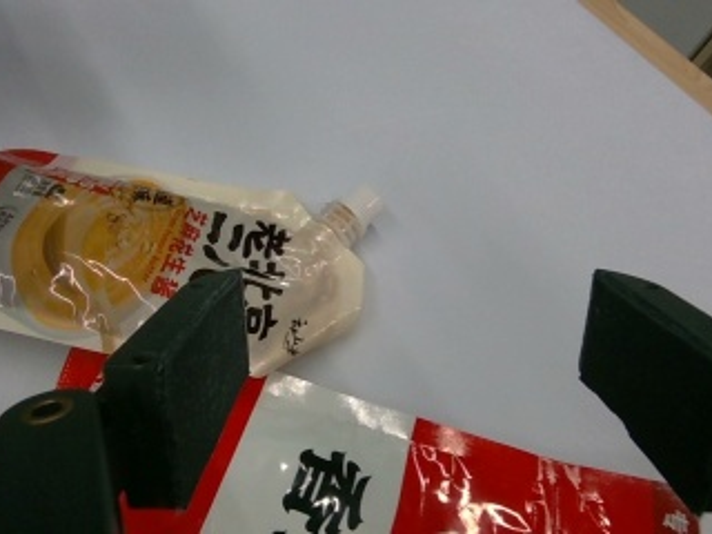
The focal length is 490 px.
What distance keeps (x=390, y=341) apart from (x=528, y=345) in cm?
6.2

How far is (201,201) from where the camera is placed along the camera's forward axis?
0.708 ft

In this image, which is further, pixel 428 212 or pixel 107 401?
pixel 428 212

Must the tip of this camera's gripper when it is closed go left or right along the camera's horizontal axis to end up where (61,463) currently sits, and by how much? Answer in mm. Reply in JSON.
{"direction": "left", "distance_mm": 46}

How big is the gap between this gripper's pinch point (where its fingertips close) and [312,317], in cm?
8.2

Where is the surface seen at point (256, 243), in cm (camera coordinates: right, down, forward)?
(-4.1, -1.0, 20.4)

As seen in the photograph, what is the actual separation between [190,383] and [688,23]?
152.5 centimetres

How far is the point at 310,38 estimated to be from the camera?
298 mm

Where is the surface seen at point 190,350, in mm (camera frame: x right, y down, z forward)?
(-25, 13, 74)

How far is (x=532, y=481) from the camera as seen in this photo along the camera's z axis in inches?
6.84

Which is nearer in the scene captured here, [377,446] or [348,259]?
[377,446]

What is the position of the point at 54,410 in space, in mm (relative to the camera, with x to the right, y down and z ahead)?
(-40, 19, 65)

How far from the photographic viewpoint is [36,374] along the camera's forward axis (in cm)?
17.1

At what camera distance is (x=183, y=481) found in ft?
0.233

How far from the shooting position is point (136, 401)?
0.066m

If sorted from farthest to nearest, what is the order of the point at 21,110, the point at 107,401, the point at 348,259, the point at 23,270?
the point at 21,110, the point at 348,259, the point at 23,270, the point at 107,401

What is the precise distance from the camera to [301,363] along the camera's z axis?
0.189 metres

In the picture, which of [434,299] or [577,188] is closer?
[434,299]

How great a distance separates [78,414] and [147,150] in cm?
19.4

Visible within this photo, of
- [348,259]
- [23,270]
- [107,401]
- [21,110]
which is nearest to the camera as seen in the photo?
[107,401]

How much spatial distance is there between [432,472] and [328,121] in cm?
18.2

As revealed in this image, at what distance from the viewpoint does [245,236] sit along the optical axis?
0.679 feet

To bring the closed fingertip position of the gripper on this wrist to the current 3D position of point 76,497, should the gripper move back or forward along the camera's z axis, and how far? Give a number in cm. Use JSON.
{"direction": "back", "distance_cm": 6.2}

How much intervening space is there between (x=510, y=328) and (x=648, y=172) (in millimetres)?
157

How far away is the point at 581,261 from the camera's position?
0.241 metres

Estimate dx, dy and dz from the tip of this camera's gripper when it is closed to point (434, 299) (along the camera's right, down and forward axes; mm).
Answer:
(22, 8, 102)

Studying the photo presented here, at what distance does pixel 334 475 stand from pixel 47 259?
12.3 cm
